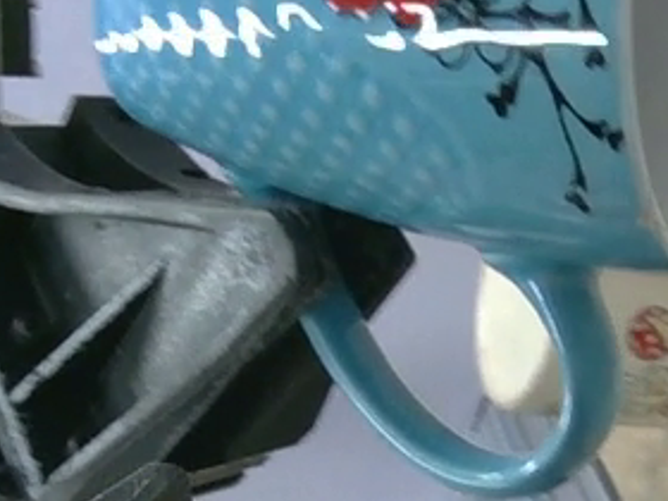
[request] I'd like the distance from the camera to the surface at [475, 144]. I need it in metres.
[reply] 0.132 m.
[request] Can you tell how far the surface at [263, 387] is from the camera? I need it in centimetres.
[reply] 22.1 cm.
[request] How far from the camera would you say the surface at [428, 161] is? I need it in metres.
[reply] 0.139 m.
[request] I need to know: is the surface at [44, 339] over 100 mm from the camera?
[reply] Yes.
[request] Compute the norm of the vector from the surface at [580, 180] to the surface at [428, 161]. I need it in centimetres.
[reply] 2.3 cm.
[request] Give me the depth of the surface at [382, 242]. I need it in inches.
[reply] 7.3 in.
